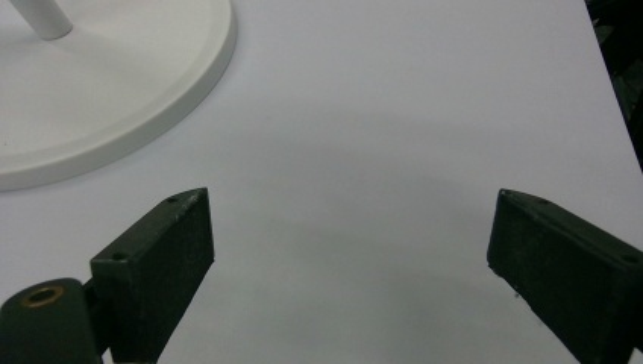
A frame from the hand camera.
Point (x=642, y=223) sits 5 in from the camera.
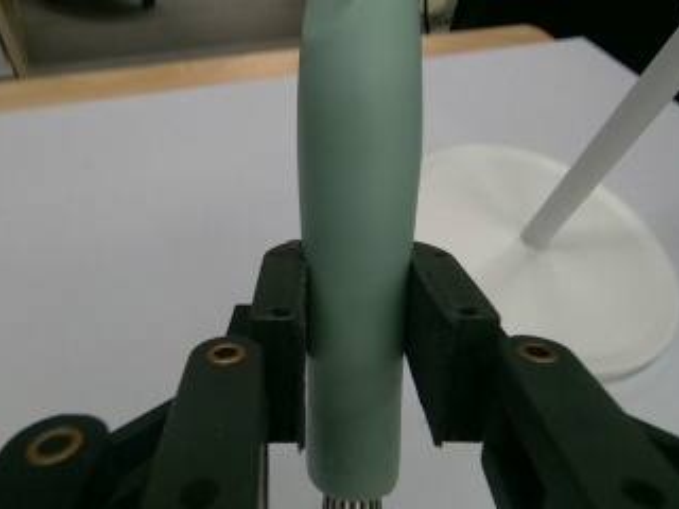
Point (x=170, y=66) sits 18 in from the camera.
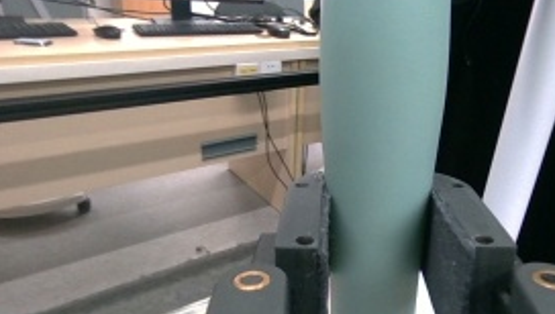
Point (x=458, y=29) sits 55 in from the camera.
